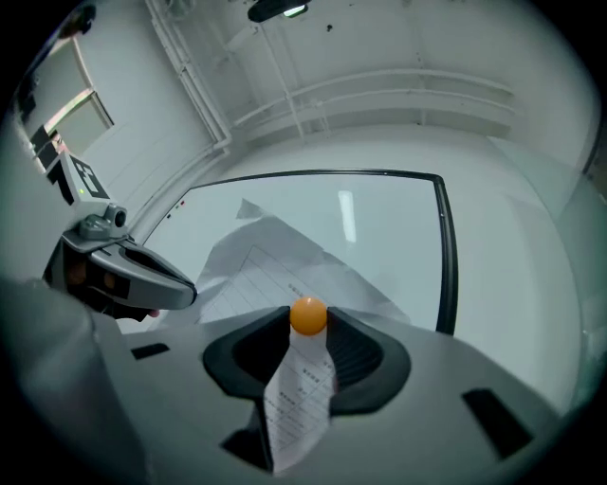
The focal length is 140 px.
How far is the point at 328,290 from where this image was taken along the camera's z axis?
0.475 feet

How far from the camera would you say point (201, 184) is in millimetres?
1722

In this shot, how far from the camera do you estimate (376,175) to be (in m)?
0.238

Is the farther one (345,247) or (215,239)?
(215,239)

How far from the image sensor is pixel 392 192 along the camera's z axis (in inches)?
7.94

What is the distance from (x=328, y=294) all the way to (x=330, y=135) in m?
1.800

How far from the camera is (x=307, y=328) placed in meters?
0.094

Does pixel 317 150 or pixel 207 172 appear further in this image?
pixel 207 172

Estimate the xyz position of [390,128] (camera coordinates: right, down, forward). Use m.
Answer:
(0.893, -1.175, 1.145)

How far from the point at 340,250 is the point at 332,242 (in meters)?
0.016

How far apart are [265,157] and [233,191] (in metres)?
1.559

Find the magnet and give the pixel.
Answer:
(307, 315)

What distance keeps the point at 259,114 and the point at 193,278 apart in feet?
8.019

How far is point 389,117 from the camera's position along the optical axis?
47.29 inches

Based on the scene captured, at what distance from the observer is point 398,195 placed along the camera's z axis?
0.194 metres

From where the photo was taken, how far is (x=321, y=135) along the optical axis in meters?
1.516

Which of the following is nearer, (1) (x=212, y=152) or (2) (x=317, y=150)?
(2) (x=317, y=150)

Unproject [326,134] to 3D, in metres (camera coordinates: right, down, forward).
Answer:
(0.248, -1.214, 1.427)

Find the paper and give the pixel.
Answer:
(299, 399)
